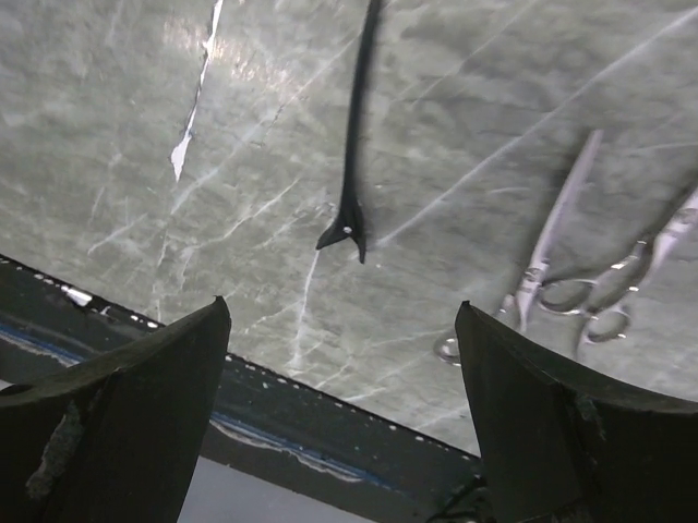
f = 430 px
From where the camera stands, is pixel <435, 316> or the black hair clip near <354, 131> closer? the black hair clip near <354, 131>
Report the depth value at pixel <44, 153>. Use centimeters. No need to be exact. approx. 22 centimeters
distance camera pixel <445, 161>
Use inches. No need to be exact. approx. 8 inches
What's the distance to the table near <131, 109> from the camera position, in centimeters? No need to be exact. approx. 20 centimeters
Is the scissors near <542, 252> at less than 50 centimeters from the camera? yes
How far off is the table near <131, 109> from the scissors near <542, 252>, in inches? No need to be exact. approx. 8 inches
